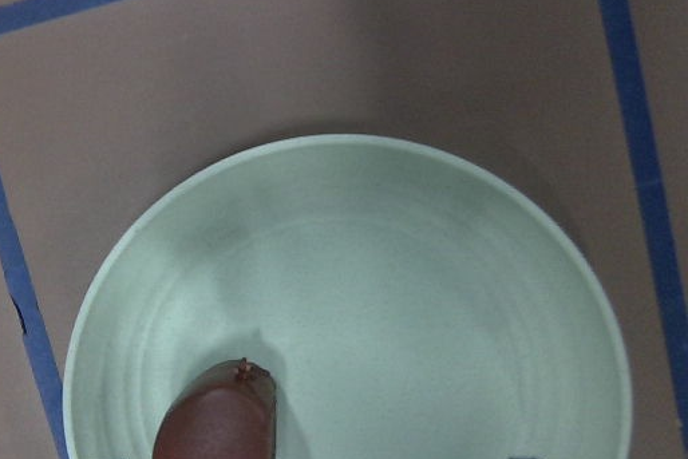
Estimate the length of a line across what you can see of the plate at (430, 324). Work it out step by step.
Actual size ≈ 19.2 cm
Opposite edges: (68, 353), (624, 353)
Size in pixels = 624 - 68 = 556 px
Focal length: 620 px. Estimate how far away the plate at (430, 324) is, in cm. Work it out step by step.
Distance from the camera = focal length * actual size / size in pixels = 620 * 19.2 / 556 = 21.4 cm
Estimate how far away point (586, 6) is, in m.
0.22
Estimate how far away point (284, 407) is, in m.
0.24
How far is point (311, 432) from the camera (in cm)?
24.3
